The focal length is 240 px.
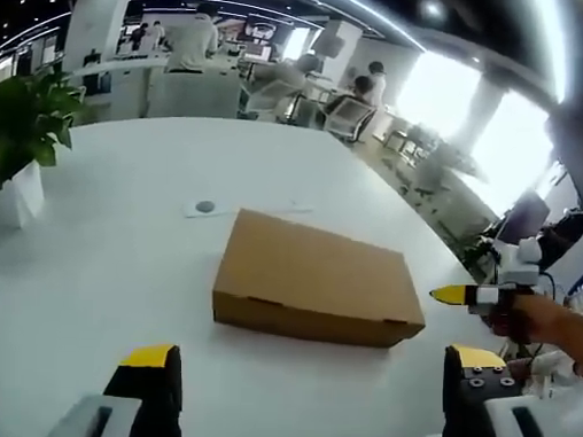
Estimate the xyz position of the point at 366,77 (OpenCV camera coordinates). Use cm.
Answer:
(83.9, -169.1, 240.7)

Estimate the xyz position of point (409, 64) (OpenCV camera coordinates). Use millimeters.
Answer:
(2334, -3302, 3863)

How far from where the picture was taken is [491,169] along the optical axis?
9.663 feet

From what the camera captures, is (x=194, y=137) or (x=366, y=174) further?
(x=366, y=174)

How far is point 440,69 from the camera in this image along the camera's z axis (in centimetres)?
340.6

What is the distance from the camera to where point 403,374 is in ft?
1.015

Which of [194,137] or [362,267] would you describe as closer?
[362,267]

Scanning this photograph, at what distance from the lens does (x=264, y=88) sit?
7.470ft

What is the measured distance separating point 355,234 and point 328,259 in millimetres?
250

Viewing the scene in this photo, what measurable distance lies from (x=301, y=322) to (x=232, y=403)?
5.56 inches

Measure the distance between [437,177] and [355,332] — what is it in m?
2.390

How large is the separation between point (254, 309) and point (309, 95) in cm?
371.5

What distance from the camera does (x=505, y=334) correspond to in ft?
0.756

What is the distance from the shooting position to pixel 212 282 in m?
0.356

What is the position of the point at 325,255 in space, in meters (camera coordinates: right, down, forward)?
(0.049, 0.053, 0.349)

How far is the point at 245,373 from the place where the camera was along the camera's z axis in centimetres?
26.2

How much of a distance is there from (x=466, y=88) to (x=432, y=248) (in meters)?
4.441

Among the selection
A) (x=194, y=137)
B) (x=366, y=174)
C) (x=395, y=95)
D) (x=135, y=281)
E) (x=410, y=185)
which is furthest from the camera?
(x=395, y=95)

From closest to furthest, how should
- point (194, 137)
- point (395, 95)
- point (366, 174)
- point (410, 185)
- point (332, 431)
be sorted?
point (332, 431) < point (194, 137) < point (366, 174) < point (410, 185) < point (395, 95)

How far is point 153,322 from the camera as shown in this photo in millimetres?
273

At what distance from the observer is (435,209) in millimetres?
2616

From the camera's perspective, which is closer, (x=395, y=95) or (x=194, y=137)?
(x=194, y=137)

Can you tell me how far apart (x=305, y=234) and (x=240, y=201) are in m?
0.221
